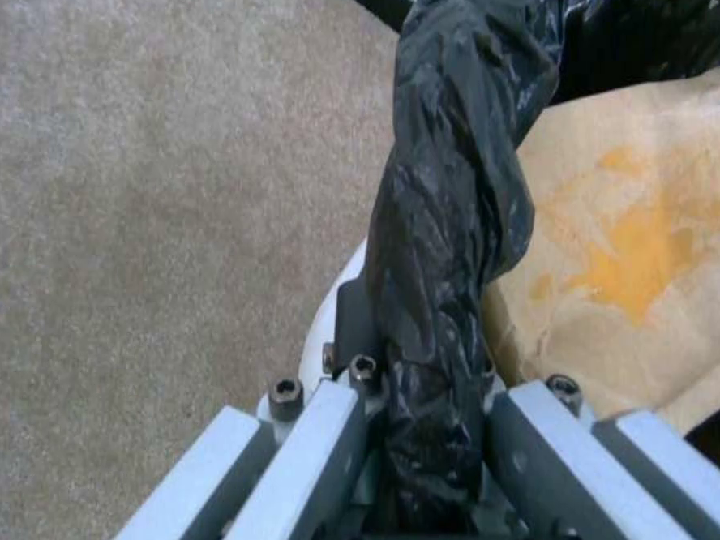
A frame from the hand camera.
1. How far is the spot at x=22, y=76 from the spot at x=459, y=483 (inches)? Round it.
around 17 inches
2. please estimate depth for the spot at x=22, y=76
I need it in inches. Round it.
around 13 inches
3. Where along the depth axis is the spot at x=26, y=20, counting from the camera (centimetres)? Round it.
around 35 centimetres
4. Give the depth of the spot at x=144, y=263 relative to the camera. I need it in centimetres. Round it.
around 36 centimetres
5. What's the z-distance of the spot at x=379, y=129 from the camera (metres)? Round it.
around 0.55 metres
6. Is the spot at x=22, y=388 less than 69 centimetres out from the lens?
yes
